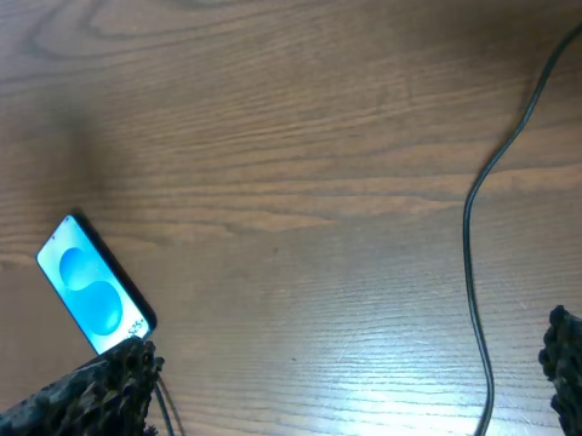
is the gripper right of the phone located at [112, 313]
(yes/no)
yes
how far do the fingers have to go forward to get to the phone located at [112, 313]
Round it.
0.24 meters
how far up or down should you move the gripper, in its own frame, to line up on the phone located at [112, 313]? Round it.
down 0.18 meters
